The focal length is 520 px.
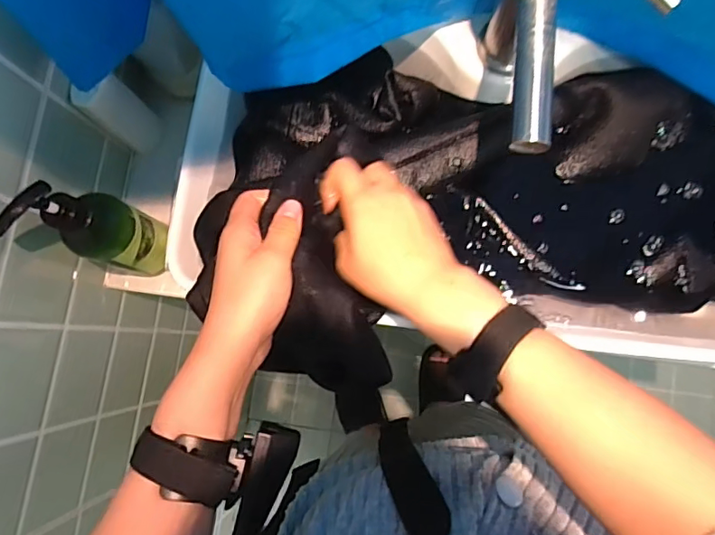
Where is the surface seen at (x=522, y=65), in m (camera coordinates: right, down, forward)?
(0.110, -0.136, 0.343)

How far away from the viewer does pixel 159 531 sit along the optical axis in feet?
0.998

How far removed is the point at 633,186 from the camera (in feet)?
1.566

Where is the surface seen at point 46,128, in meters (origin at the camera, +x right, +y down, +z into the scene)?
(-0.270, -0.121, 0.468)

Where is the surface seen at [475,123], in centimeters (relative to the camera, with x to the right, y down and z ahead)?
(10.7, -13.1, 46.9)

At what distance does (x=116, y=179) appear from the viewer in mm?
587

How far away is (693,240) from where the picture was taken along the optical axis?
0.465 m

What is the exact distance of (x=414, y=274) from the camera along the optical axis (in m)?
0.356

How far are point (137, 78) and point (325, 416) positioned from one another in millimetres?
955

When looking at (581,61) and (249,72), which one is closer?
(249,72)

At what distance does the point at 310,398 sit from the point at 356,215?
100.9cm

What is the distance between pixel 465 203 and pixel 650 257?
0.173 meters

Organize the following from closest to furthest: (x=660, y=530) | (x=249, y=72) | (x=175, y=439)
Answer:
(x=660, y=530) < (x=175, y=439) < (x=249, y=72)

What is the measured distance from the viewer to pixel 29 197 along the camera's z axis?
0.407 m

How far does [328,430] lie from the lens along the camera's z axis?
1313mm

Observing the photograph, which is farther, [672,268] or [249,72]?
[672,268]

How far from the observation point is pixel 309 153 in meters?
0.423

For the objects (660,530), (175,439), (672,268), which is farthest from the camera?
(672,268)

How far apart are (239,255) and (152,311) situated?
35.6 cm

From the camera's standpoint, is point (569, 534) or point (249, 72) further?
point (249, 72)

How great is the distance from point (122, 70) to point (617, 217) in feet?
1.699

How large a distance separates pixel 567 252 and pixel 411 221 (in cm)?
17.7

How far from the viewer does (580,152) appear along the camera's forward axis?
18.68 inches
